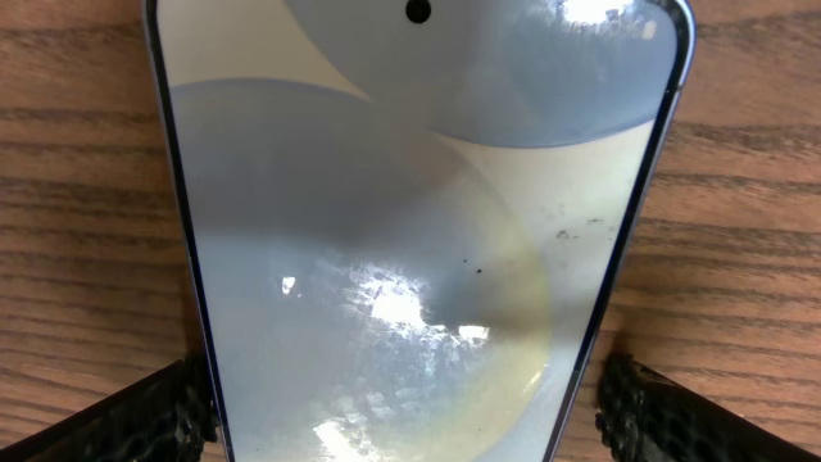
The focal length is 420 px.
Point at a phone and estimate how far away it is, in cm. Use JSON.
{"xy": [414, 139], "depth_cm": 6.8}
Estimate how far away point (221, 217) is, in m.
0.07
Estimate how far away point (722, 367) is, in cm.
9.4
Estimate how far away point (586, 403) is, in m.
0.10
